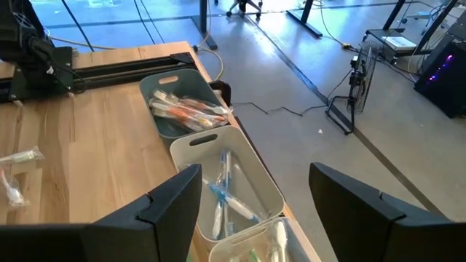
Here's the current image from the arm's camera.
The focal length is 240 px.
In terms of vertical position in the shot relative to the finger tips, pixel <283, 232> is further down.
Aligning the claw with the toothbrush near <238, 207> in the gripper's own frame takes 1 cm to the left and 20 cm down.
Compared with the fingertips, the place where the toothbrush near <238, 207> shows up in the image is lower.
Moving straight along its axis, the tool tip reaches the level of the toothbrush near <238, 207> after 23 cm.
